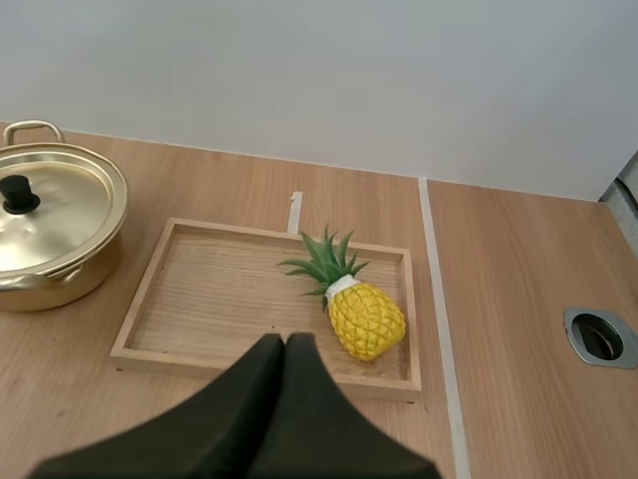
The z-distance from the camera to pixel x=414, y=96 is 0.51 metres.
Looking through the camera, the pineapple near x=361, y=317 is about 0.37 metres away.
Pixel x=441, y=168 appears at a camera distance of 0.59 metres.
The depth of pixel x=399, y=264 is 0.48 metres.
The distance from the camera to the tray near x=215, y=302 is 0.43 metres.
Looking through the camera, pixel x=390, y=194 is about 0.57 metres away.
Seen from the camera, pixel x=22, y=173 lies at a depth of 0.42 metres.
